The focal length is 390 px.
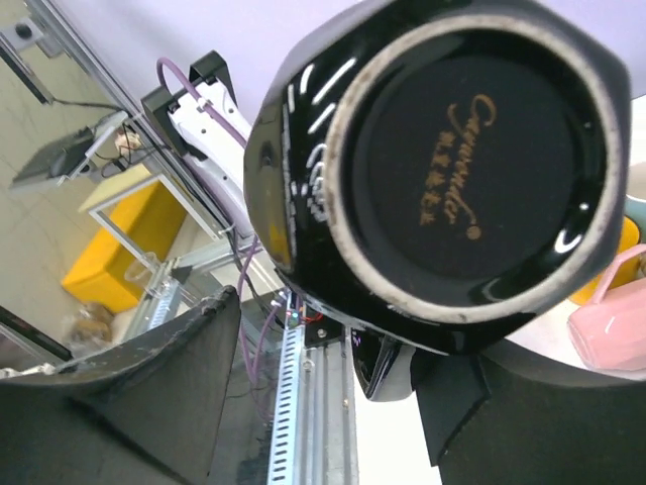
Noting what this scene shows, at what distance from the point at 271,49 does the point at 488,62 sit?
0.719m

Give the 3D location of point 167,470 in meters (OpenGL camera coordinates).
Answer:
(-0.032, -0.045, -0.079)

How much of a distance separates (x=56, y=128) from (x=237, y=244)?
7.978ft

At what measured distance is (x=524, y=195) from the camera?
65 mm

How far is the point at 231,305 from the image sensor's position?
12.7cm

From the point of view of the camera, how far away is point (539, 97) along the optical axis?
6.2cm

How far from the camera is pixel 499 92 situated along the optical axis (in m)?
0.062

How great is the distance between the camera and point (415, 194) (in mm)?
64

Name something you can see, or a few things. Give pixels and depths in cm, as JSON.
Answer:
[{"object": "glossy black white-lined mug", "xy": [474, 173], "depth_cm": 6.4}]

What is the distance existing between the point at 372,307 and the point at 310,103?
0.035 m

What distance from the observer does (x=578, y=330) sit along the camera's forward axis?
1.307ft

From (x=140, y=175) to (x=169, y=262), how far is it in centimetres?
130.2

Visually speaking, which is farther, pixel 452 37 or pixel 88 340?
pixel 88 340

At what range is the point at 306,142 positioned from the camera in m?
0.061

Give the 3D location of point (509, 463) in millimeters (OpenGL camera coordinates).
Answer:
(32, -37, -66)

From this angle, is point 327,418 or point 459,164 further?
point 327,418

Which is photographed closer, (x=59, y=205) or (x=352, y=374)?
(x=352, y=374)

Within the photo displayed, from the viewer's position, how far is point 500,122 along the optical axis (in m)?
0.063
